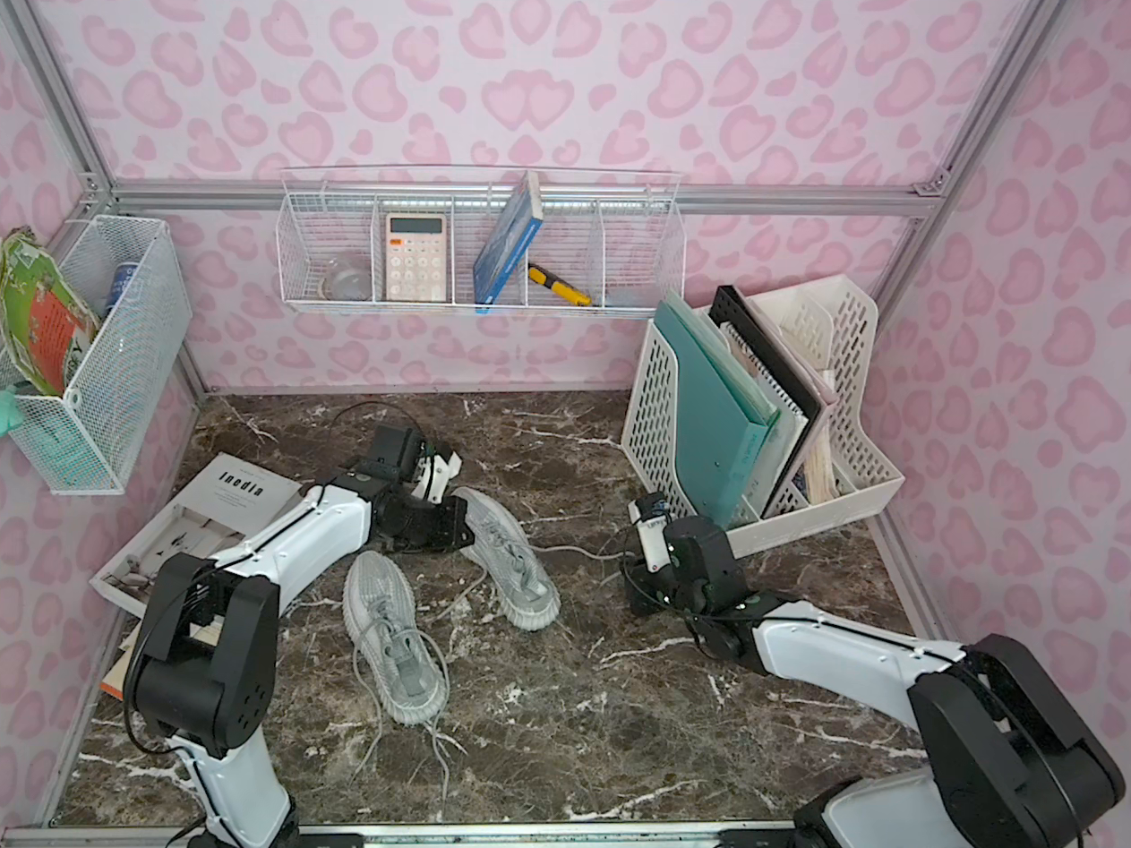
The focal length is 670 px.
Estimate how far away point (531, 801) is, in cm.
79.9
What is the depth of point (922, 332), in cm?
105.2
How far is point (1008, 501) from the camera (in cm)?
88.7
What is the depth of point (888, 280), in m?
1.078
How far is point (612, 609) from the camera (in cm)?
95.5
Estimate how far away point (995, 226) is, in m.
0.904
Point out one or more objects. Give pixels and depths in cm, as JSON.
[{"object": "white plastic file organizer", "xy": [854, 469], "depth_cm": 107.8}, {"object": "yellow black utility knife", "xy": [566, 289], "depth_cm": 99.3}, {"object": "white pink calculator", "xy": [415, 245], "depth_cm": 96.4}, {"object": "white hardcover book", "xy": [233, 493], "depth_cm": 103.4}, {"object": "clear glass bowl", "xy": [345, 285], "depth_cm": 95.8}, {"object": "black clipboard folder", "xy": [730, 307], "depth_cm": 91.0}]
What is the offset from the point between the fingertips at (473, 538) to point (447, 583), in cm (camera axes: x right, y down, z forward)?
-3.9, 7.4, 6.0
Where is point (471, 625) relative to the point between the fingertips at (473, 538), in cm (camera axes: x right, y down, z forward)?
-0.3, 12.4, 1.7
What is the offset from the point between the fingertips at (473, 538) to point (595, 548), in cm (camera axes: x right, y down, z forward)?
18.4, 2.8, 9.5
